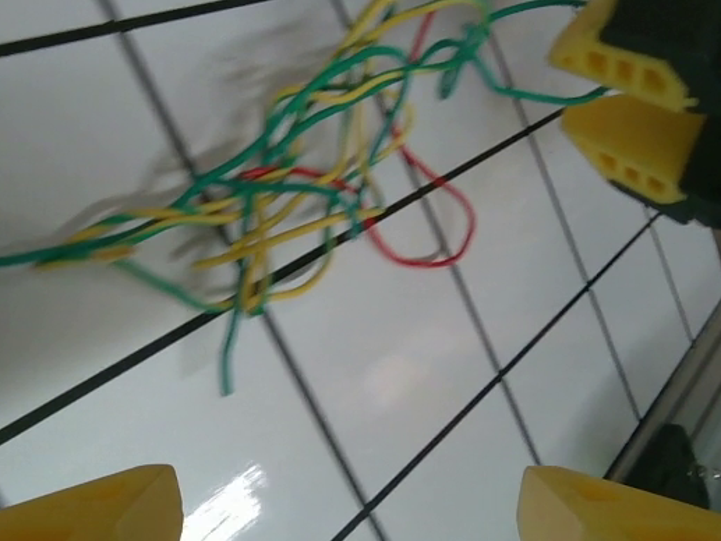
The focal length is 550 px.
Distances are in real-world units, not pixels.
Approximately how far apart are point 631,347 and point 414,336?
7.45 inches

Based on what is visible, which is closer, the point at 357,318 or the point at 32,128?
the point at 32,128

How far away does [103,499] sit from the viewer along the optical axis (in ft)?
0.249

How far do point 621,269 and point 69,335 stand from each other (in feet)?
1.078

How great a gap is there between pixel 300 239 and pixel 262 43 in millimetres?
78

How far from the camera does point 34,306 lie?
0.516 ft

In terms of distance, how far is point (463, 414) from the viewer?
25.9 cm

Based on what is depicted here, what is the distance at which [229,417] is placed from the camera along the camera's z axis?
18.9 centimetres

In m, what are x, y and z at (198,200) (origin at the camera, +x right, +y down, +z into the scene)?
(-0.057, -0.025, 0.193)

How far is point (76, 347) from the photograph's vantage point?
16.2cm

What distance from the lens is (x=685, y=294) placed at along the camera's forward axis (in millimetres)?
418

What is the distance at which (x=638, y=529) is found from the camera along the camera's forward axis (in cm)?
7.1

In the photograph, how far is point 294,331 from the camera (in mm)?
210

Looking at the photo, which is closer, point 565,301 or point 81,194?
point 81,194

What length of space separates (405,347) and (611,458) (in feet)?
0.577

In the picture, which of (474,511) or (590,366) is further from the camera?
(590,366)

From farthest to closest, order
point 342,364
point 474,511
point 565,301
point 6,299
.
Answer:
point 565,301
point 474,511
point 342,364
point 6,299

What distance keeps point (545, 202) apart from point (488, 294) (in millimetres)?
78

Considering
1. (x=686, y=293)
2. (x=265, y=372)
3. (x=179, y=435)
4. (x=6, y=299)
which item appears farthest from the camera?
(x=686, y=293)

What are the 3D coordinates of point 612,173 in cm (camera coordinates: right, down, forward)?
(11.2, -4.3, 25.0)

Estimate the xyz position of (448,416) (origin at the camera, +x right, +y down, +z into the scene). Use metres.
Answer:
(0.040, 0.067, 0.253)

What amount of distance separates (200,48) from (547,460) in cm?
25.8

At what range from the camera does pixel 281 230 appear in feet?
0.695
